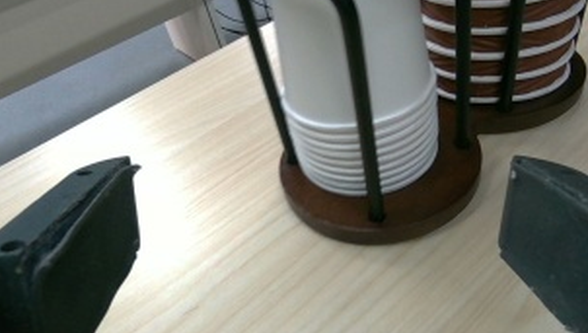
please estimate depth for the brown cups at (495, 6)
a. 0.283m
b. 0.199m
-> b.
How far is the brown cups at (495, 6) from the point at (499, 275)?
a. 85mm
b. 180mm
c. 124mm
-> c.
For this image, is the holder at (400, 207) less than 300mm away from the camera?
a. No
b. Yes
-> b.
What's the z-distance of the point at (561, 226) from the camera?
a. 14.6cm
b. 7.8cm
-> b.
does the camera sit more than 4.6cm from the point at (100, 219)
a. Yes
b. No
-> a.
